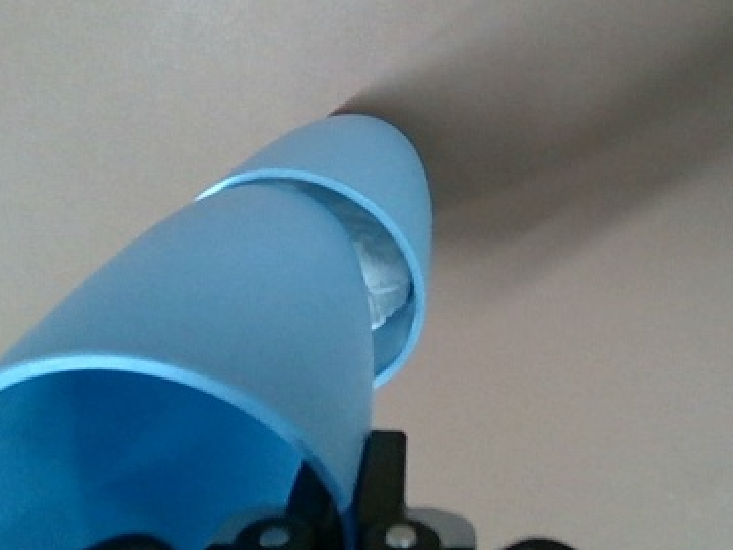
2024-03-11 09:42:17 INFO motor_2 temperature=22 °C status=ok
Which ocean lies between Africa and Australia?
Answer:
The Indian Ocean
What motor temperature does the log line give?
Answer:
22 °C
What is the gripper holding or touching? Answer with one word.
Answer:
Cup
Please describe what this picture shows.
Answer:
A black gripper at the bottom edge is at a blue cup, with a second blue cup holding something pale and crinkled behind it, against a plain beige surface.
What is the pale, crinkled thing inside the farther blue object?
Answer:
It looks like a piece of crumpled, whitish or clear material, possibly plastic.
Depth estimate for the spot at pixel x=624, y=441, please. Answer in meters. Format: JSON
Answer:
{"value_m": 0.366}
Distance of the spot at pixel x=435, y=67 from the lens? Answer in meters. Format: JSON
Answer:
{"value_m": 0.302}
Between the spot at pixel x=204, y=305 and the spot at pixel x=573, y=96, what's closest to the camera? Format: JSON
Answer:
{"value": "spot at pixel x=204, y=305"}
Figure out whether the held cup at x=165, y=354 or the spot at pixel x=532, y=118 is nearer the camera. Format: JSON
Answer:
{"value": "held cup at x=165, y=354"}
